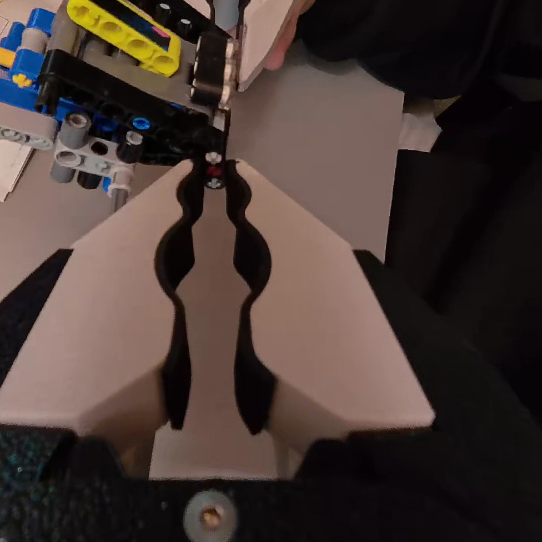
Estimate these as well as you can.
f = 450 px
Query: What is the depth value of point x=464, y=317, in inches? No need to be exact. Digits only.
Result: 14
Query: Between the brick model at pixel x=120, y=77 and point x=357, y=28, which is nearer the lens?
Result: brick model at pixel x=120, y=77
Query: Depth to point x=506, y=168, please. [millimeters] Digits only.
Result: 398
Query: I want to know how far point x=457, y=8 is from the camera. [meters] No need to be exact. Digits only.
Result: 0.34
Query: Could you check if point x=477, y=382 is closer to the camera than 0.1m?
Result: yes
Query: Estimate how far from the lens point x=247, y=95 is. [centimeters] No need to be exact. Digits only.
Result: 33
